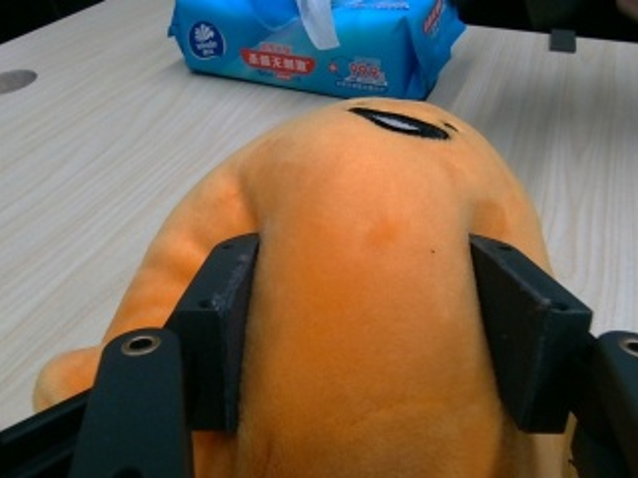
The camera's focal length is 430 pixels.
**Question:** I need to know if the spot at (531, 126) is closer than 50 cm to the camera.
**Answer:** yes

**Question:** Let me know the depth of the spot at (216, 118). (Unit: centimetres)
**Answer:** 30.8 cm

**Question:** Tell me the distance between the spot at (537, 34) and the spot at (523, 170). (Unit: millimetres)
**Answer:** 220 mm

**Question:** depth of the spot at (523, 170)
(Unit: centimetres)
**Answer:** 25.2 cm

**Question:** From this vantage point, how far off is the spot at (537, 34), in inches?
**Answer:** 15.5 in

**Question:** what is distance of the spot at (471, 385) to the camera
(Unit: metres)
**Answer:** 0.080 m

